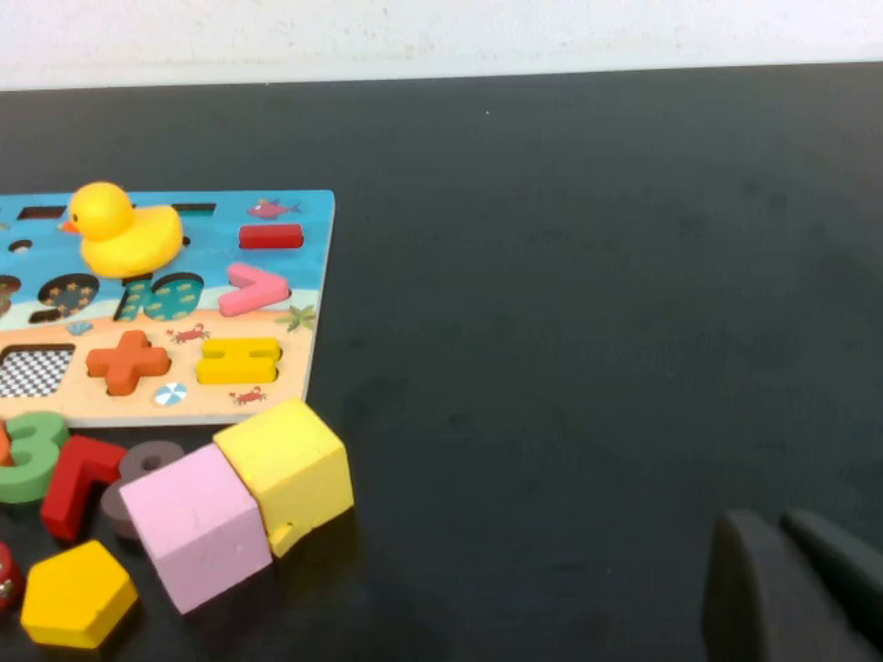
**6.9 cm wide hole, the yellow cube @ (287, 468) pass or not
Write 1 for yes and 0 for no.**
1

